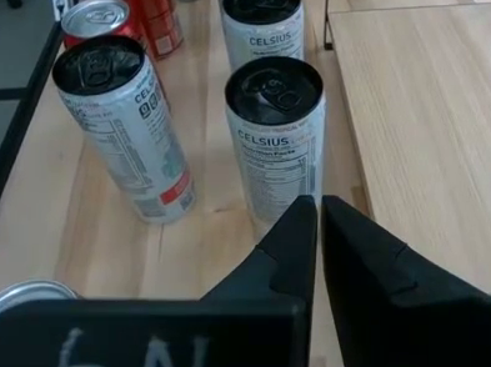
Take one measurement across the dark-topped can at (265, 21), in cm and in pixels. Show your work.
True span: about 5.4 cm
Endpoints: (224, 28), (303, 15)
Span in the image = sqrt((303 - 224)^2 + (28 - 15)^2) = 80 px
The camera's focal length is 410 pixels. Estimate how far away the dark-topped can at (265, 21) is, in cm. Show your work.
Distance from the camera = focal length * true span / span in the image = 410 * 5.4 / 80 = 27.7 cm
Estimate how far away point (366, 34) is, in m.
0.427
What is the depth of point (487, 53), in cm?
40.5
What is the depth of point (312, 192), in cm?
26.7
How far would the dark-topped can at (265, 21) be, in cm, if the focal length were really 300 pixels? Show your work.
Distance from the camera = focal length * true span / span in the image = 300 * 5.4 / 80 = 20.2 cm
